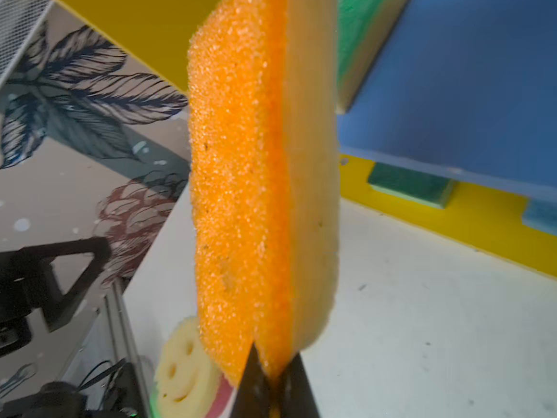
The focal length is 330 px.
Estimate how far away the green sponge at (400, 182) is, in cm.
28.2
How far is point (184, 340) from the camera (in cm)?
37.9
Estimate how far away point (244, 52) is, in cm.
8.0
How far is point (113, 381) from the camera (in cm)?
50.0
